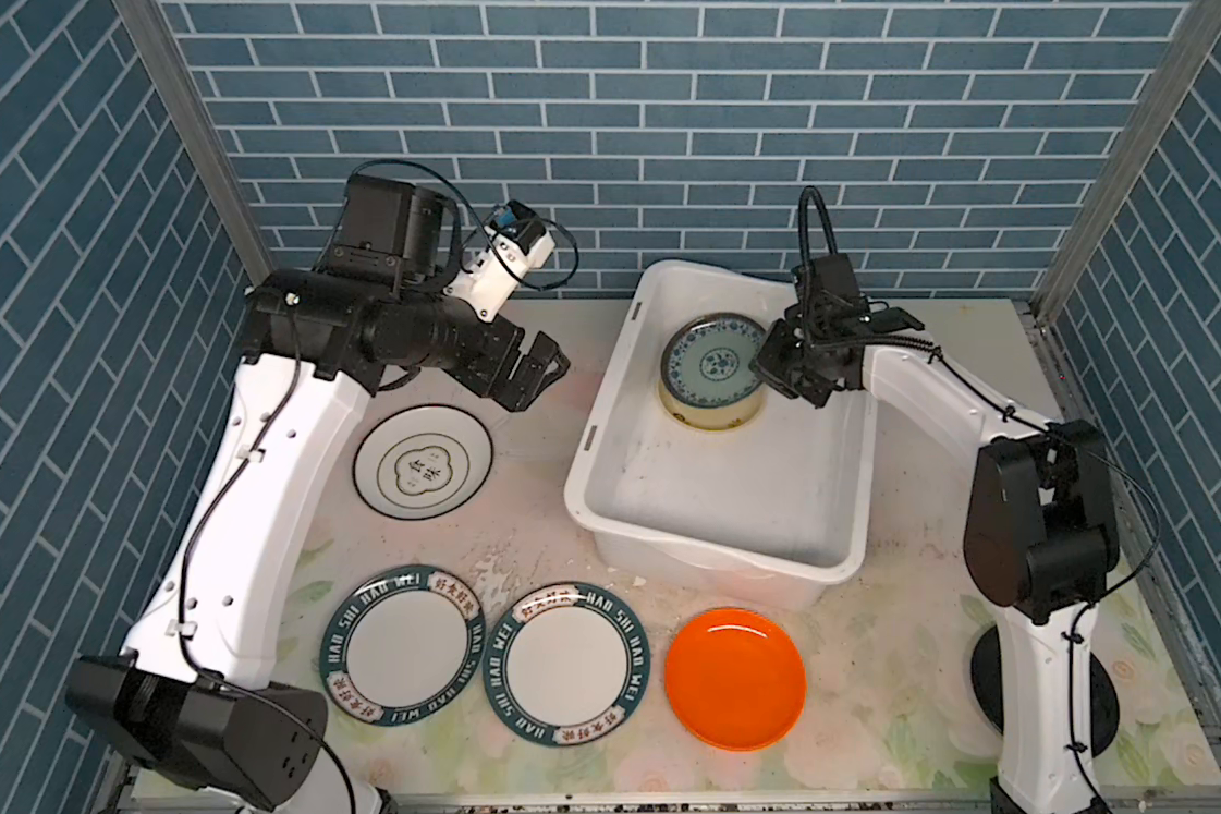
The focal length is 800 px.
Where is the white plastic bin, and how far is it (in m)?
(758, 517), 1.004 m
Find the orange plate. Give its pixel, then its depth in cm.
(734, 676), 87.0 cm
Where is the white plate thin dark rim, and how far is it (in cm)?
(426, 460), 104.8 cm
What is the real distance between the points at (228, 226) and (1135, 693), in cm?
127.1
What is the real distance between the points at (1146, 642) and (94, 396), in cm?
117.5
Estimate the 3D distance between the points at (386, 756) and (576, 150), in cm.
75.3
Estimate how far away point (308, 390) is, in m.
0.46
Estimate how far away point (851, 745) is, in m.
0.83
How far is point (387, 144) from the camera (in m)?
1.06
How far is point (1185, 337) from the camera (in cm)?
96.9
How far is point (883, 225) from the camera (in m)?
1.16
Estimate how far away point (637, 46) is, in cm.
95.7
